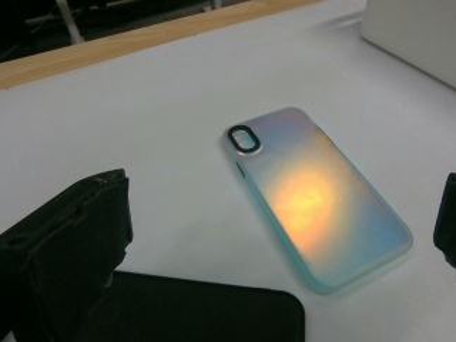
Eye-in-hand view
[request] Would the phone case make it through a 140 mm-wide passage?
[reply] yes
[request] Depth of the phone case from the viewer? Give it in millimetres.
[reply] 207 mm
